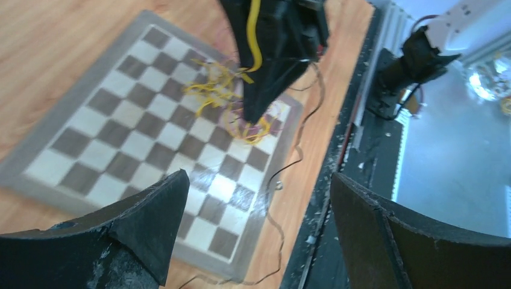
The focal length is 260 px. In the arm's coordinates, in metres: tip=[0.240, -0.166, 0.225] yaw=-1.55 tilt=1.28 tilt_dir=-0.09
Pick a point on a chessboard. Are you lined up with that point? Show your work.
Chessboard: pixel (121, 133)
Where the gripper would land if lowered straight down: (201, 214)
Offset right in the picture ≈ -0.105 m
Offset up in the picture ≈ 0.088 m
Picture right, in the arm's axes = (cos(yaw), sin(yaw)) = (cos(-1.55), sin(-1.55)) = (0.021, -1.000)
Picture up, in the arm's axes = (-sin(yaw), cos(yaw)) = (1.000, 0.021)
Move = offset right × picture right + offset up × picture up = -0.105 × (0.021, -1.000) + 0.088 × (1.000, 0.021) = (0.086, 0.107) m
Target = tip + move = (0.240, -0.166) + (0.086, 0.107) = (0.326, -0.059) m
Distance to move = √(0.086² + 0.107²) = 0.137 m
Lined up (within 0.02 m)? 0.137 ≥ 0.02, so no
